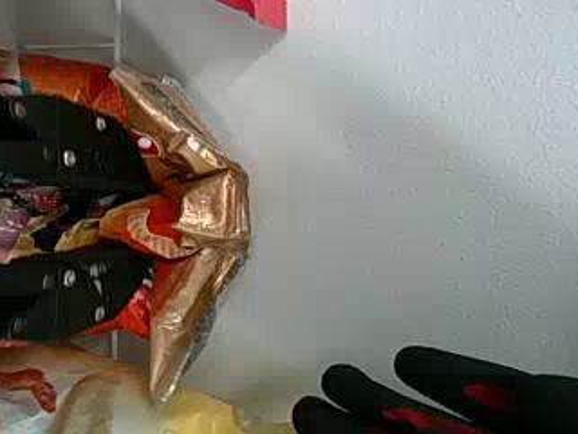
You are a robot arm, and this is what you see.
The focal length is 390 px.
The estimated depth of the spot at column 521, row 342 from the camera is 15 cm.
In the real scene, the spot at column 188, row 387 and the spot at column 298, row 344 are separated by 7 cm, point to point.
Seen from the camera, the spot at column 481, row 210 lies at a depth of 15 cm.
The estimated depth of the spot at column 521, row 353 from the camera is 15 cm.
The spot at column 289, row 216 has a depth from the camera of 18 cm.
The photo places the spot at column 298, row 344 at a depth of 18 cm.
